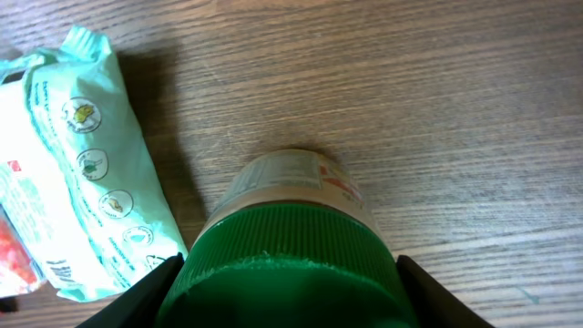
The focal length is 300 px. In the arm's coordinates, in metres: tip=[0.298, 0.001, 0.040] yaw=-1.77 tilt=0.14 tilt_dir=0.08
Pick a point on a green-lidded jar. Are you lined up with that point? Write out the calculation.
Green-lidded jar: at (290, 263)
Where the gripper would land: (293, 202)
Gap right in the image ≈ 0.002 m
Gap up in the image ≈ 0.027 m (as if seen from straight overhead; perspective puts the point's pixel below the landing spot)
Image right, in the arm's axes = (cos(yaw), sin(yaw)) = (cos(-1.77), sin(-1.77)) = (-0.198, -0.980)
Image up, in the arm's axes = (-sin(yaw), cos(yaw)) = (0.980, -0.198)
Move = gap right * image right + gap up * image up = 0.002 * (-0.198, -0.980) + 0.027 * (0.980, -0.198) = (0.026, -0.007) m
New position = tip + move = (0.298, 0.001) + (0.026, -0.007) = (0.324, -0.006) m
Length of the move = sqrt(0.026^2 + (-0.007)^2) = 0.027 m
Lined up (within 0.02 m)? 0.027 >= 0.02, so no
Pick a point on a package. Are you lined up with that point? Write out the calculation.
Package: at (84, 201)
Where the gripper would land: (293, 202)
Gap right in the image ≈ -0.082 m
Gap up in the image ≈ 0.013 m
Image right, in the arm's axes = (cos(yaw), sin(yaw)) = (cos(-1.77), sin(-1.77)) = (-0.198, -0.980)
Image up, in the arm's axes = (-sin(yaw), cos(yaw)) = (0.980, -0.198)
Move = gap right * image right + gap up * image up = -0.082 * (-0.198, -0.980) + 0.013 * (0.980, -0.198) = (0.029, 0.078) m
New position = tip + move = (0.298, 0.001) + (0.029, 0.078) = (0.327, 0.079) m
Length of the move = sqrt(0.029^2 + 0.078^2) = 0.083 m
Lined up (within 0.02 m)? 0.083 >= 0.02, so no
